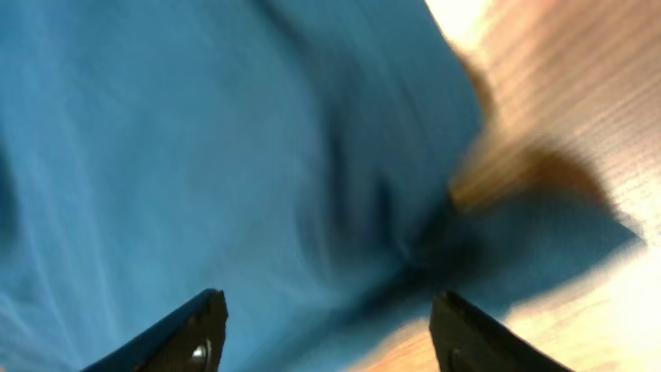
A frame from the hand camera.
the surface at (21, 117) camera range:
0.21 m
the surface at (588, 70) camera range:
0.09 m
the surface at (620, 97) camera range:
0.09 m
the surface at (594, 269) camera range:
0.12 m
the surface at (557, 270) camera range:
0.12 m
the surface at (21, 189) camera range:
0.25 m
